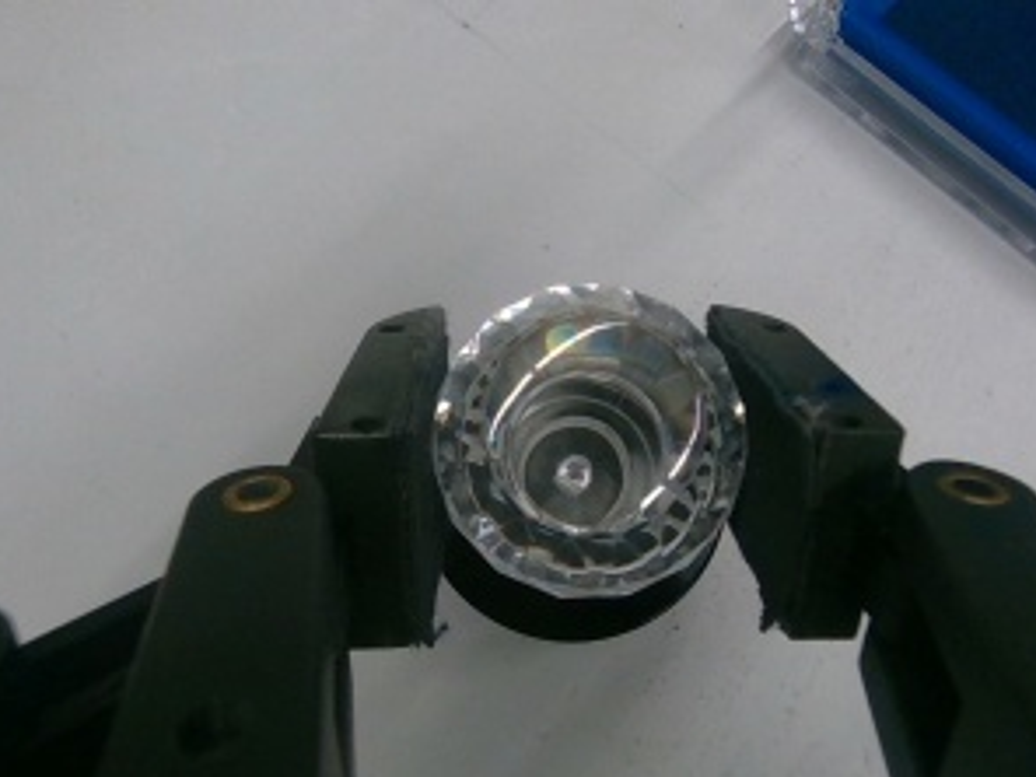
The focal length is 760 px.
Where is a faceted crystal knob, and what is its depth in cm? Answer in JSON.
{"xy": [589, 435], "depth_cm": 9.0}
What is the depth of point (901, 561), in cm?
7.4
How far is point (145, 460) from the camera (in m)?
0.153
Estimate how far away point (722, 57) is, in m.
0.173
